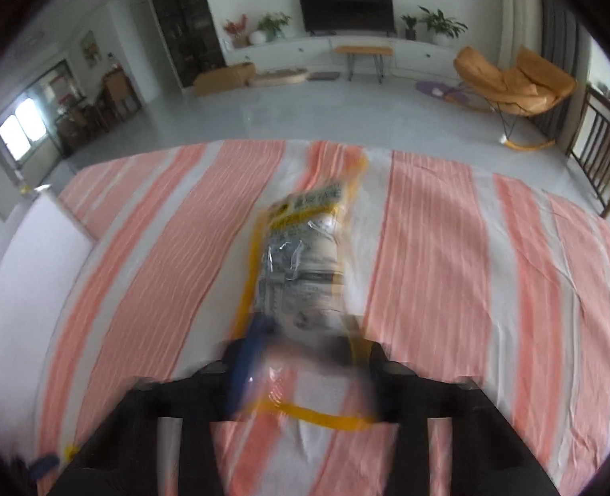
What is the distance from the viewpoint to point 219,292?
16.3cm

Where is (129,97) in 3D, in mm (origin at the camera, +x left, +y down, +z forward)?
(2762, -2427, 2635)

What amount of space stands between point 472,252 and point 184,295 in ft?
0.709

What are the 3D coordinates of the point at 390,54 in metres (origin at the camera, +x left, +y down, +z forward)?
(-0.733, -1.667, 1.546)

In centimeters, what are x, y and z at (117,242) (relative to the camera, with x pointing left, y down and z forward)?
(20.8, -0.9, 21.8)

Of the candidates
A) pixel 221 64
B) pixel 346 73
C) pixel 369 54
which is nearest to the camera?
pixel 369 54

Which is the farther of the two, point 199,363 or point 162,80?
point 162,80

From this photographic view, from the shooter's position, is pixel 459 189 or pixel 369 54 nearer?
pixel 459 189

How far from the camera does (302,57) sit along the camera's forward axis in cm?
195.4

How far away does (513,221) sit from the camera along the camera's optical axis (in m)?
0.162

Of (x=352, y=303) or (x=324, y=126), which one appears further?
(x=324, y=126)

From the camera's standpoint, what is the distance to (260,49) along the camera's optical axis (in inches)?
78.16

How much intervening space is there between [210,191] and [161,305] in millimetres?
123

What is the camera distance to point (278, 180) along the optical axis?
22.2 centimetres

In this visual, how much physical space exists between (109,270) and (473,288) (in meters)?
0.322

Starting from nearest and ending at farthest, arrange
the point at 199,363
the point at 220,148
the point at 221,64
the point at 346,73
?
the point at 199,363 → the point at 220,148 → the point at 346,73 → the point at 221,64

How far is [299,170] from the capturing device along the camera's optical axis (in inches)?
8.92

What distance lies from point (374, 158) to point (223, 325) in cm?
19.7

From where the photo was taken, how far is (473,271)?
0.145 m

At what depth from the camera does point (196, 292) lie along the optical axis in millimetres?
167

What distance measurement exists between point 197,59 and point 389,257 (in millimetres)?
3482

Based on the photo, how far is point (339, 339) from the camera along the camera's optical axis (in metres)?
0.100

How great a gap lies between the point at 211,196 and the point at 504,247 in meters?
0.267
